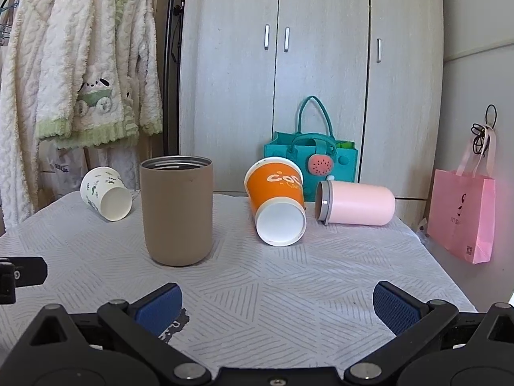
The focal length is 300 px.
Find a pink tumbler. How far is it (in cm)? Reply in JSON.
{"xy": [357, 199], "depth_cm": 40.4}
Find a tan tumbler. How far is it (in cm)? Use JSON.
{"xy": [177, 211], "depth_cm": 26.5}
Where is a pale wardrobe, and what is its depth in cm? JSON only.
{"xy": [313, 58], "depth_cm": 97.3}
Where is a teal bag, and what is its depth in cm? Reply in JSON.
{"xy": [310, 155], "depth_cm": 89.5}
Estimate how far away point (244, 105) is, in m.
1.024
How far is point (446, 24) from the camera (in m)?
0.938
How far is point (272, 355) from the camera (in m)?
0.195
